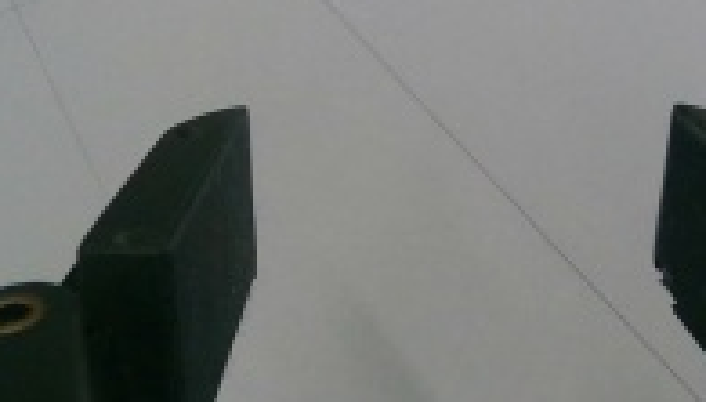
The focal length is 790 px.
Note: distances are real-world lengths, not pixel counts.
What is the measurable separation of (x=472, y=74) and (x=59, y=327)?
0.19 m

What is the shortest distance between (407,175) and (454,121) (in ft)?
0.08

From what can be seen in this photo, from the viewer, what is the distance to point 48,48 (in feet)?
0.88

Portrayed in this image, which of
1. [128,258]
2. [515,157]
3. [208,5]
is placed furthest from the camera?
[208,5]

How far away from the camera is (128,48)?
0.868 ft

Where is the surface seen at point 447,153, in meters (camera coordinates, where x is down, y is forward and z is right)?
(-0.014, 0.226, 0.027)

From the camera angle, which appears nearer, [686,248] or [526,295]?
[686,248]

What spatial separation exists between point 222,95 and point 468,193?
8.5 centimetres

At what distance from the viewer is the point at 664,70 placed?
9.26 inches

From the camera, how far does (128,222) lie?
7.6 cm

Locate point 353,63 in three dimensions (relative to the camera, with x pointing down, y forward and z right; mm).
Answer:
(-44, 250, 0)

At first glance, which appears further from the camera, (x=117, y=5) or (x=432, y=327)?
(x=117, y=5)

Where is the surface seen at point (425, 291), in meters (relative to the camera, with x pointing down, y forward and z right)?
(0.022, 0.202, 0.019)

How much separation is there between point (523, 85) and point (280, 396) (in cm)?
11.6

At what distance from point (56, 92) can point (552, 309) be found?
0.17m

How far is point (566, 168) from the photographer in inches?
8.59

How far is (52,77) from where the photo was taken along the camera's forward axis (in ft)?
0.85

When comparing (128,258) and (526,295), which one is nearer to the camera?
(128,258)

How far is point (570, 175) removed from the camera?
0.22m

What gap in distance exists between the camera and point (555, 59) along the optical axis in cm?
24.2

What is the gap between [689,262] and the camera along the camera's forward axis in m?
0.10

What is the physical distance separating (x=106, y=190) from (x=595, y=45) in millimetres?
156

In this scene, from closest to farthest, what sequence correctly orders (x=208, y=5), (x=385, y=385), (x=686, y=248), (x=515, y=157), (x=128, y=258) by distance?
(x=128, y=258) < (x=686, y=248) < (x=385, y=385) < (x=515, y=157) < (x=208, y=5)
